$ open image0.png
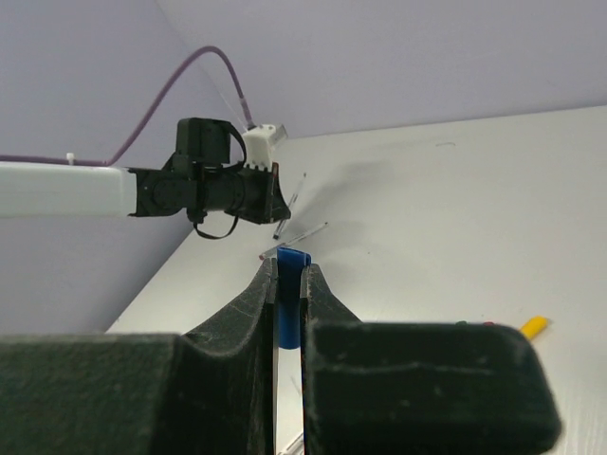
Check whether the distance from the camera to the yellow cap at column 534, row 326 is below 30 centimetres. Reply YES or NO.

NO

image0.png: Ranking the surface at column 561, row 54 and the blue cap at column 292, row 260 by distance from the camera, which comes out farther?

surface at column 561, row 54

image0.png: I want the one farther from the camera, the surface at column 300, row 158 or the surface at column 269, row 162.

surface at column 300, row 158

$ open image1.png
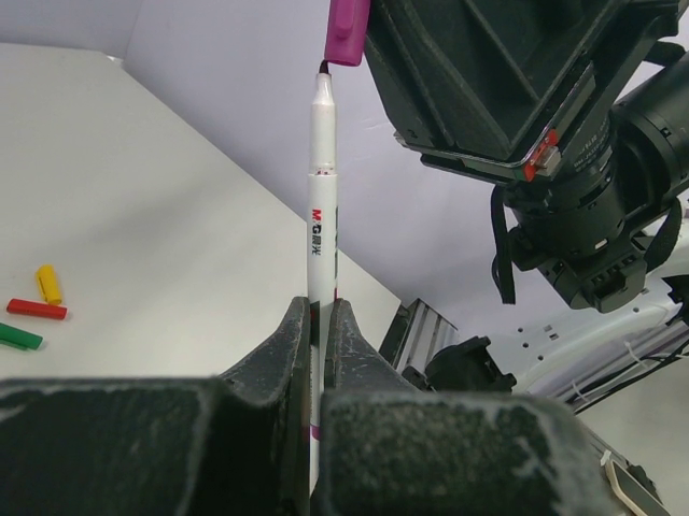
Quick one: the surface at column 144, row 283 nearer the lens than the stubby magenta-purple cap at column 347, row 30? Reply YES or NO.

NO

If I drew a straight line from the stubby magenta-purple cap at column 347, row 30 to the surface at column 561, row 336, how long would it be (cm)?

40.2

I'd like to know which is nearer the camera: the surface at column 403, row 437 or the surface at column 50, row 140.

surface at column 403, row 437

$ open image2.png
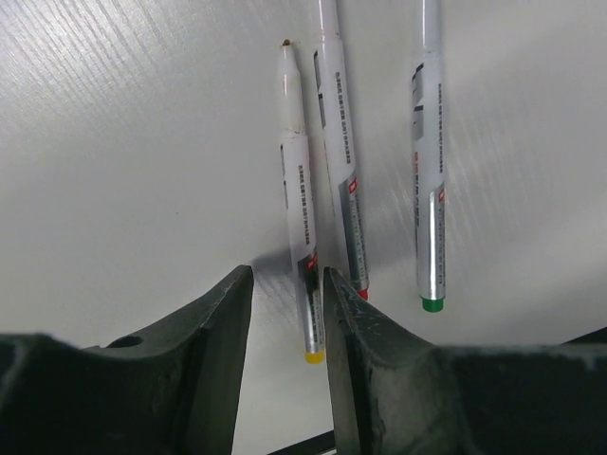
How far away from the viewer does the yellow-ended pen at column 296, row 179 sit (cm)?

13.6

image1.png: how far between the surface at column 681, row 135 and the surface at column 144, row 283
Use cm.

46.0

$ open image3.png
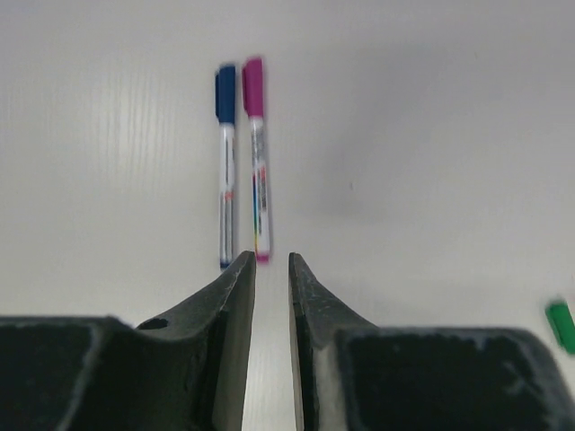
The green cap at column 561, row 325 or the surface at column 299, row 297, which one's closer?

surface at column 299, row 297

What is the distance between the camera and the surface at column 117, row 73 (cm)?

24.8

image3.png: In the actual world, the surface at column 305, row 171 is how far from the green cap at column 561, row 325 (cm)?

22.1

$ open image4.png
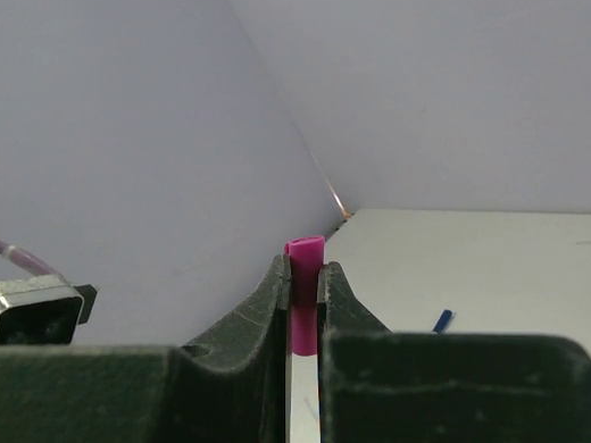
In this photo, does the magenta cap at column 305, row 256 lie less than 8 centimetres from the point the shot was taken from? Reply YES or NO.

NO

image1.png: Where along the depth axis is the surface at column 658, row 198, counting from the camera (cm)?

22.2

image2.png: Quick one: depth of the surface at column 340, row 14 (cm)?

12.0

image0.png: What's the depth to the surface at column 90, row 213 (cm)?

40.8

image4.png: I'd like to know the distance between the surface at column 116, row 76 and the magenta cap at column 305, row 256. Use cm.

70.8

